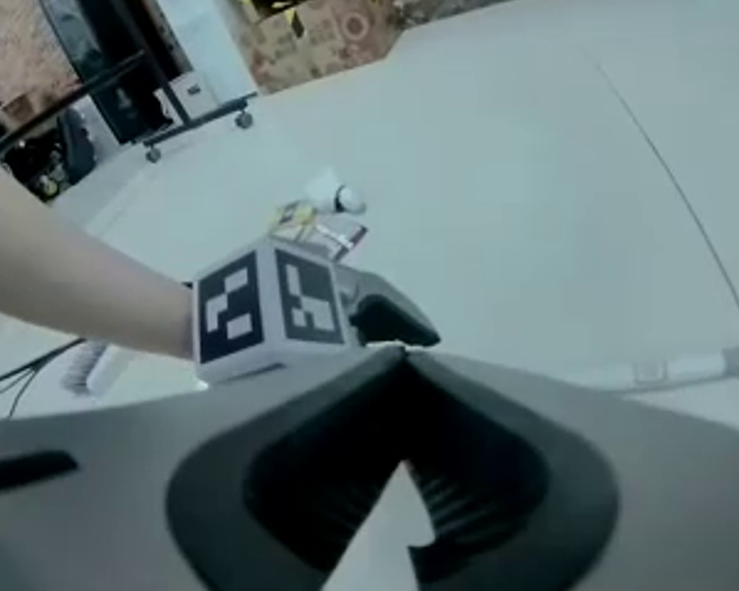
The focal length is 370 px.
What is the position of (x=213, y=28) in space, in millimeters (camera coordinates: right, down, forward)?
(-685, -1044, 1224)

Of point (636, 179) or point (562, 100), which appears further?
point (562, 100)

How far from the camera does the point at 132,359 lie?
602 mm

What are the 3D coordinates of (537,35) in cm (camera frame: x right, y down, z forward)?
(49.1, -71.7, 82.7)

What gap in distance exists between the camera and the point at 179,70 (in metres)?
1.82

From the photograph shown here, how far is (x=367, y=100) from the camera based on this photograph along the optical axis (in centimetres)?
95.8

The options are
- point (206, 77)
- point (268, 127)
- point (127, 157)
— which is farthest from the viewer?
point (127, 157)

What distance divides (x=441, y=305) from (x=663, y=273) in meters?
0.26

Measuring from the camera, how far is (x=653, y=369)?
0.31 meters

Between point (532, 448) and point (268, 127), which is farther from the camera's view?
point (268, 127)

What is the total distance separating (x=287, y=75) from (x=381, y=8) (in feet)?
1.54

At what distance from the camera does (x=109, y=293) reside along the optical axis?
22.2 cm

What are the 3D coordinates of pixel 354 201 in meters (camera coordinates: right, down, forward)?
(-0.026, -0.154, 0.613)

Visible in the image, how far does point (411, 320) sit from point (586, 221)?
11.14 inches

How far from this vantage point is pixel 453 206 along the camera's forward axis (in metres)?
0.55

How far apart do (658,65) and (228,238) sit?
96.7cm

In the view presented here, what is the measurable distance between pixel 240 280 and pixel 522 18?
4.281 ft

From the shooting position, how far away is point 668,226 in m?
0.37

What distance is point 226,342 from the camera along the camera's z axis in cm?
20.6

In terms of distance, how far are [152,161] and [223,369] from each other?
5.058 feet

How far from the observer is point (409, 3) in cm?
125.6

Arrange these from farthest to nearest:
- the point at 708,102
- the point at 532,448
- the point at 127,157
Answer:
1. the point at 127,157
2. the point at 708,102
3. the point at 532,448

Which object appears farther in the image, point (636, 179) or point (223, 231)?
point (223, 231)
